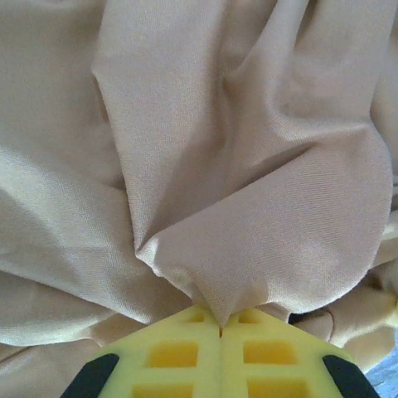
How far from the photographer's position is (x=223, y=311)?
0.267 ft

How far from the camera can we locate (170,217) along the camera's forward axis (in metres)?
0.107

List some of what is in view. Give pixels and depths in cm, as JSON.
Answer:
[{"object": "shirt", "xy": [261, 249], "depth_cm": 8.5}]

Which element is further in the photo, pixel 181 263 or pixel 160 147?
pixel 160 147

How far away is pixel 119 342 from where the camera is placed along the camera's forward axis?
69 mm

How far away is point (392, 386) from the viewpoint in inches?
8.42

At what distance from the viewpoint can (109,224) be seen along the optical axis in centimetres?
10.8

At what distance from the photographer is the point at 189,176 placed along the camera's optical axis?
4.33 inches

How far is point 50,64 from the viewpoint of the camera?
0.389ft

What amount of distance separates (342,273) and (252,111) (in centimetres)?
5.4

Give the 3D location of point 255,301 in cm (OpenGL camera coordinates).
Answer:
(1.5, -2.7, -8.4)

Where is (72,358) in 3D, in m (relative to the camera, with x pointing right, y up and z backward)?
(-0.048, -0.060, -0.125)

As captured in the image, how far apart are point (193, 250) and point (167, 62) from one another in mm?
65

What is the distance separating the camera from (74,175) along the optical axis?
0.109 metres

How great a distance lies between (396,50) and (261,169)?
10.3 centimetres

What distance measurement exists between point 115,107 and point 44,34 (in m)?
0.040

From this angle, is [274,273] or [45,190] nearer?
[274,273]

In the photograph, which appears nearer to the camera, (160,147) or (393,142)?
(160,147)
